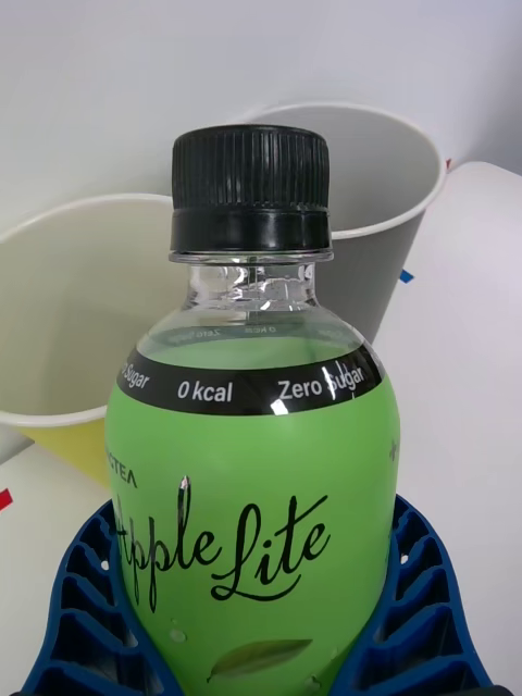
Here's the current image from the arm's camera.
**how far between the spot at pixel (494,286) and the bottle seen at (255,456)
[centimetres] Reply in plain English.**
The distance separating the spot at pixel (494,286) and the bottle seen at (255,456) is roughly 61.6 centimetres.

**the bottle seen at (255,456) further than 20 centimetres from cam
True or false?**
false

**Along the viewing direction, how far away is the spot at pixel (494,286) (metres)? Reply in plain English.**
The spot at pixel (494,286) has a depth from the camera of 0.588 metres.

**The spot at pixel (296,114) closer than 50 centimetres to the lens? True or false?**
true

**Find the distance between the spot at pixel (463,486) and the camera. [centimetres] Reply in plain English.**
The range from the camera to the spot at pixel (463,486) is 42.0 centimetres.

